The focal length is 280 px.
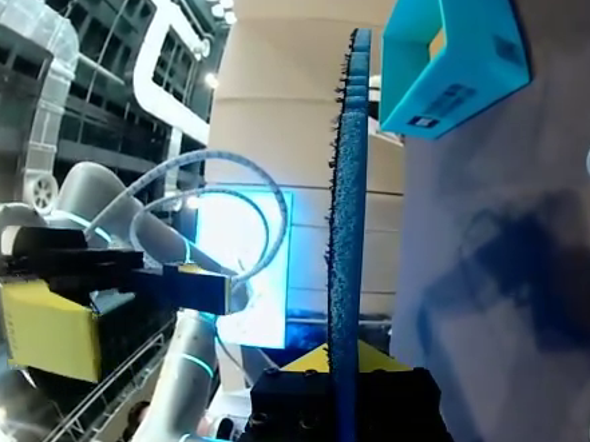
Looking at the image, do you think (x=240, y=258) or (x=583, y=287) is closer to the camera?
(x=583, y=287)

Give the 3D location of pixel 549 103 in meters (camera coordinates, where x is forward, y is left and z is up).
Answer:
(0.222, -0.305, 0.159)

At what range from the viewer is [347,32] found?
1867mm

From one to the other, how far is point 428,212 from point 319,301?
1534 millimetres

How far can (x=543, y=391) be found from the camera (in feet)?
0.610

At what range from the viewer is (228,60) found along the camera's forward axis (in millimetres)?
1937

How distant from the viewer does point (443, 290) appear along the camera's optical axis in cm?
51.9

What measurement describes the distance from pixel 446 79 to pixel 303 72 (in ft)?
5.995

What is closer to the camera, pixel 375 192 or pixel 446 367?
pixel 446 367

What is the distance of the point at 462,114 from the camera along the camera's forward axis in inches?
16.72

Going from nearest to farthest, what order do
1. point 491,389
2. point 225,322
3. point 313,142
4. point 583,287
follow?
point 583,287 → point 491,389 → point 225,322 → point 313,142

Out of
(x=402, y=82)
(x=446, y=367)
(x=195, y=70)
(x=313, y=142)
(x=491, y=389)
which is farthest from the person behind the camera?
(x=195, y=70)

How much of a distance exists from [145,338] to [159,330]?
1.588 feet

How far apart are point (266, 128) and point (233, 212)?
653mm

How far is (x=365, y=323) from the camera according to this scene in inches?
75.65

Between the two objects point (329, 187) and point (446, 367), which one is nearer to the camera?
point (446, 367)

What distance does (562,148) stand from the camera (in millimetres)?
208

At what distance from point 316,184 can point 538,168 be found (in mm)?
1728

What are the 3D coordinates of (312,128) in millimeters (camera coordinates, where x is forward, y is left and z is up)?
(1940, -108, 659)

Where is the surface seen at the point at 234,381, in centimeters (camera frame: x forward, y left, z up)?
(233.1, 63.2, -148.9)

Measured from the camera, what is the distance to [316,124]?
6.354 feet

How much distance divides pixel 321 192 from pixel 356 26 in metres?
1.427

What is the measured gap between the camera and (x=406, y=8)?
48.0cm
